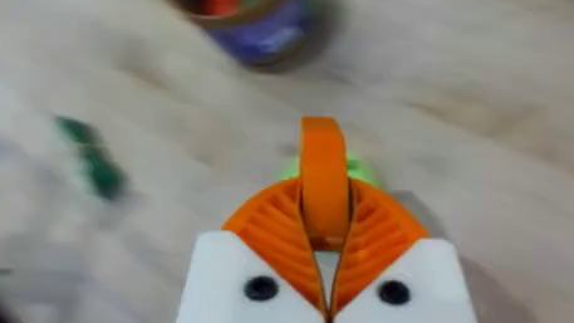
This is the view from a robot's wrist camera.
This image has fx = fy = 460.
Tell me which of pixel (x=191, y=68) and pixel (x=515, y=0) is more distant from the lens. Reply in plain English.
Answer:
Pixel (x=191, y=68) is more distant.
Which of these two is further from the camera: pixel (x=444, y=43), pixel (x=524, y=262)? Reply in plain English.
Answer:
Pixel (x=444, y=43) is farther.
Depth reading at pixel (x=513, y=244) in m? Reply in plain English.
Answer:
The depth is 0.338 metres.
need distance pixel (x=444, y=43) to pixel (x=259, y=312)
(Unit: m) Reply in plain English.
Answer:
Estimated: 0.357 metres.
